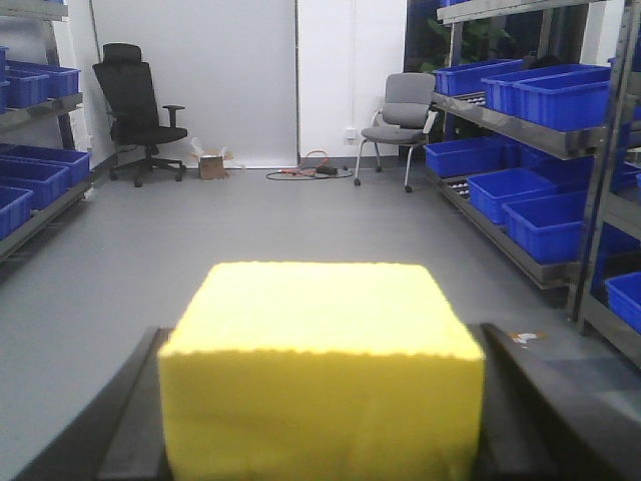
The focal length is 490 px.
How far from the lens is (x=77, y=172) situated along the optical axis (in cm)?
318.5

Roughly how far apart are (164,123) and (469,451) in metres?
4.690

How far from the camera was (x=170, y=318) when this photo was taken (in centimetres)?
207.3

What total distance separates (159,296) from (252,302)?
7.591 feet

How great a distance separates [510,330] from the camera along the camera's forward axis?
6.421 feet

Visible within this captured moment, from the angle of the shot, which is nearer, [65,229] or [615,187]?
[615,187]

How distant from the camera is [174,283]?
238.3 cm

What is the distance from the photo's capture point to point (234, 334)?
76 millimetres

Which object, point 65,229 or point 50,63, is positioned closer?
point 65,229

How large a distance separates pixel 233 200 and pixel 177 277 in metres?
1.245

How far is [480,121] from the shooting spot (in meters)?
2.605

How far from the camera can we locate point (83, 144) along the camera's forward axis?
3819mm

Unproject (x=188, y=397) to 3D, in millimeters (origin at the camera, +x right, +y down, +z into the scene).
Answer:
(-19, 26, 74)

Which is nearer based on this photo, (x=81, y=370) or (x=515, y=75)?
(x=81, y=370)

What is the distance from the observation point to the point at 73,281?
2421 mm

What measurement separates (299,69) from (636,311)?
336.9 cm

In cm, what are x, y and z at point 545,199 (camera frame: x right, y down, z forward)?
(104.6, -10.8, 229.1)
